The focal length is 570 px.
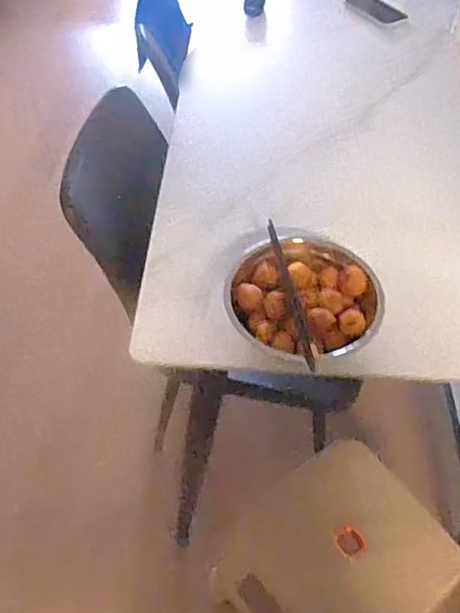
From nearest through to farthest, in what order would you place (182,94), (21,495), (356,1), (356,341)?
(356,341) < (182,94) < (356,1) < (21,495)

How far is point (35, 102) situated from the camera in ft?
8.13

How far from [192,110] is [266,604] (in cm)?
98.7

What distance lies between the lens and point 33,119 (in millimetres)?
2401

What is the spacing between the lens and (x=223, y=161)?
108.6 cm

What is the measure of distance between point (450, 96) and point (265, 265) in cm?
68.9

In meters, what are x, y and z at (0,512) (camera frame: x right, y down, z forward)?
(-0.638, 0.570, 1.580)

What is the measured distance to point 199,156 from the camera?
42.55 inches

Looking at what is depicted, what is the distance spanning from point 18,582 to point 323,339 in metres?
1.11

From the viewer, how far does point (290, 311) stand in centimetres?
77.0

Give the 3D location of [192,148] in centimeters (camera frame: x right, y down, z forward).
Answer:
(-7.4, -31.0, 109.9)

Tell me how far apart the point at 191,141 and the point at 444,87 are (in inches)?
21.51

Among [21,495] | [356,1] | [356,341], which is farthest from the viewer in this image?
[21,495]

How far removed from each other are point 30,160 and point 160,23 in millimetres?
1252

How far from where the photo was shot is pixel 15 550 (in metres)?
1.47

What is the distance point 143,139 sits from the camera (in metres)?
1.01

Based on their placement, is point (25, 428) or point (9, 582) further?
point (25, 428)

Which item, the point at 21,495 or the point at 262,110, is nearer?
the point at 262,110

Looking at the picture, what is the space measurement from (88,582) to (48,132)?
1.73 meters

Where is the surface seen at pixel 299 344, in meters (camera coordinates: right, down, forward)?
(0.090, 0.049, 0.747)

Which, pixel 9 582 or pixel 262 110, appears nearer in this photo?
pixel 262 110

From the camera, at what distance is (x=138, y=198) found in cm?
92.8

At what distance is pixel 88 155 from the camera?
2.919ft
